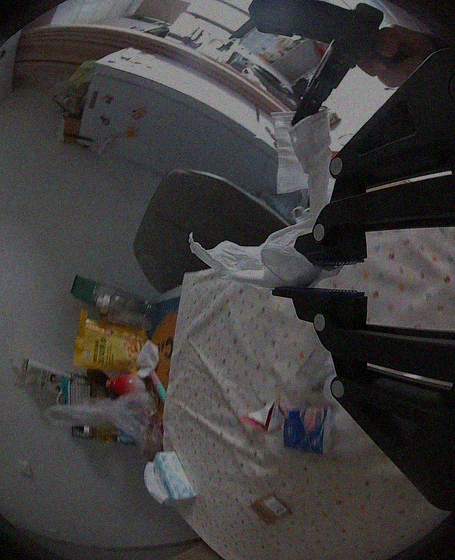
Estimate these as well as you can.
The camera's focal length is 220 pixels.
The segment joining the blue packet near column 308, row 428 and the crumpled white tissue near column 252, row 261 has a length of 18.8 cm.
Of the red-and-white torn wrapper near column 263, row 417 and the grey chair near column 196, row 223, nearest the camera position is the red-and-white torn wrapper.
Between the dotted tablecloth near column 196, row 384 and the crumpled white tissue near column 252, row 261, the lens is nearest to the crumpled white tissue.
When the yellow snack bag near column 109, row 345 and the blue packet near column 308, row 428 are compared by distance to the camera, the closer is the blue packet.
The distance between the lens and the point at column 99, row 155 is 90.9 cm.
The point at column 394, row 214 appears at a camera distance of 4.0 cm.
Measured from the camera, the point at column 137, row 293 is 97.3 cm away.
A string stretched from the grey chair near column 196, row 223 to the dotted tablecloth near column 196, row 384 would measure 53.1 cm.
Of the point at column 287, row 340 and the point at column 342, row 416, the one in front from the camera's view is the point at column 342, row 416.
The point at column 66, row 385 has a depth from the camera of 59.7 cm.
